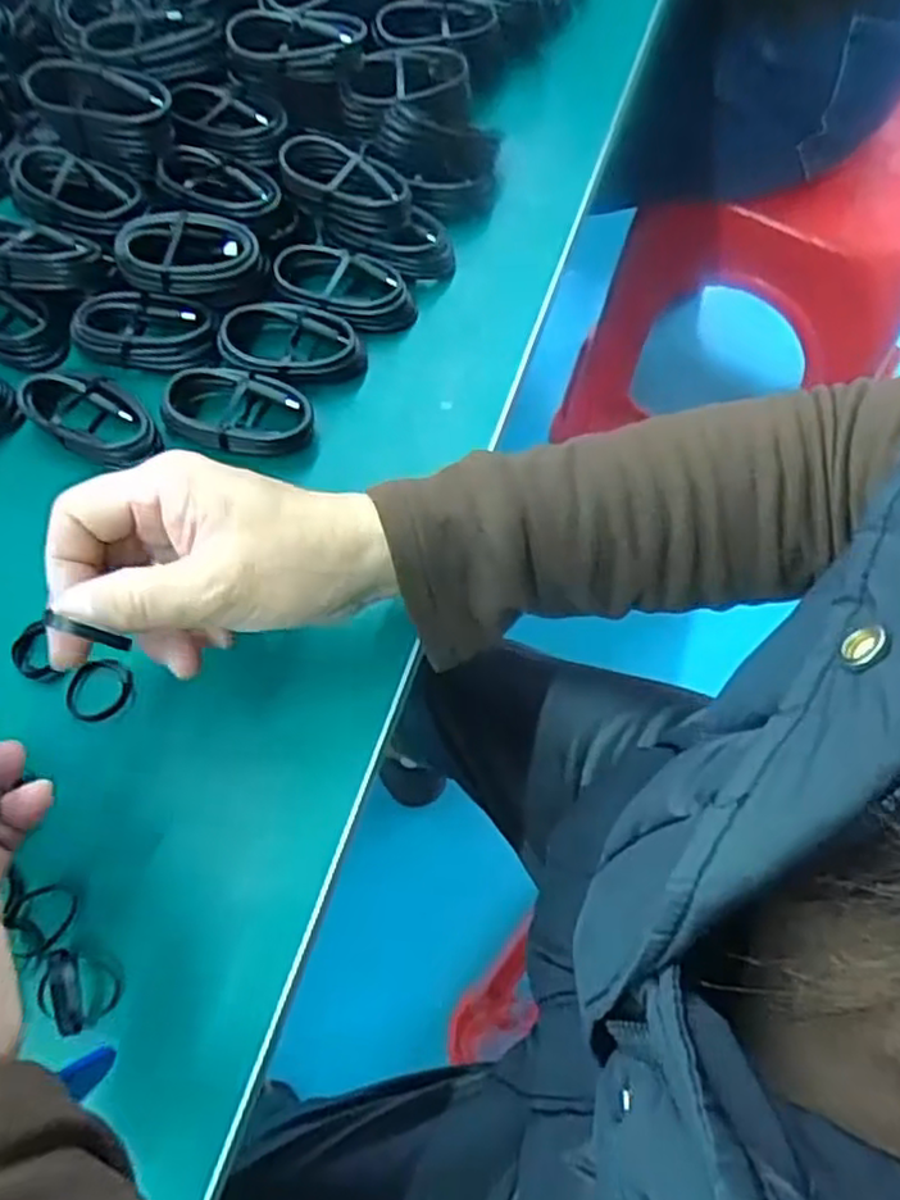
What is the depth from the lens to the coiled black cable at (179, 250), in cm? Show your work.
Opposite edges: (113, 247), (263, 263)
True size parallel to the image plane: about 7.5 cm
Apparent size = sqrt((263 - 113)^2 + (263 - 247)^2) = 151 px
Focal length: about 840 px
Depth = focal length * true size / apparent size = 840 * 7.5 / 151 = 41.7 cm
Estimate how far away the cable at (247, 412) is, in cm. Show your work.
Opposite edges: (163, 398), (314, 433)
True size parallel to the image plane: about 7.5 cm
Apparent size = sqrt((314 - 163)^2 + (433 - 398)^2) = 155 px
Depth = focal length * true size / apparent size = 840 * 7.5 / 155 = 40.6 cm
